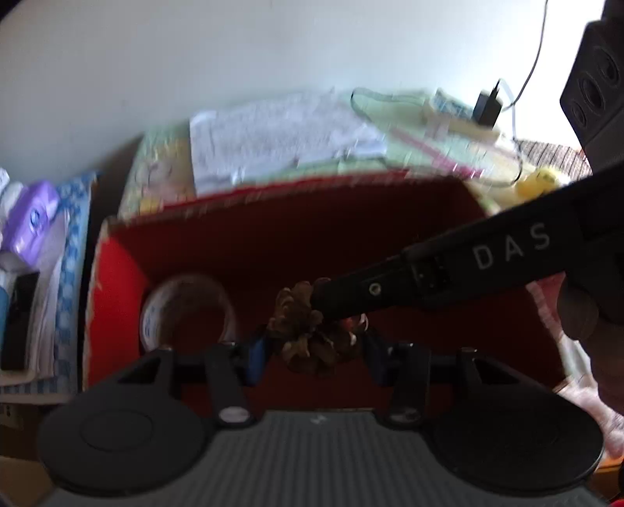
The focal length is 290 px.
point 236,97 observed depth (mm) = 483
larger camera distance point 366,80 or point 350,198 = point 366,80
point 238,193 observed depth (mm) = 188
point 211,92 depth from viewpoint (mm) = 454
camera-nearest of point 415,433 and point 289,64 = point 415,433
